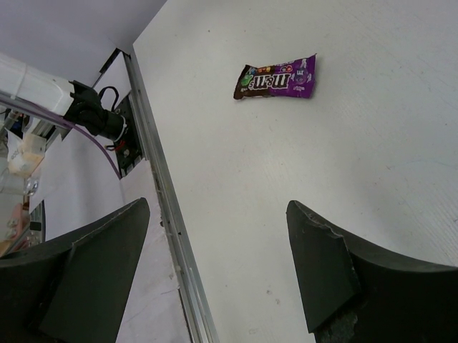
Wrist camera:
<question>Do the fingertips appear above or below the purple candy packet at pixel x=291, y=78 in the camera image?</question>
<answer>below</answer>
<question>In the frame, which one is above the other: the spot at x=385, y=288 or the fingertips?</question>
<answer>the fingertips</answer>
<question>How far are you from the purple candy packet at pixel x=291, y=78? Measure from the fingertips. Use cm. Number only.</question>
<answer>31</answer>
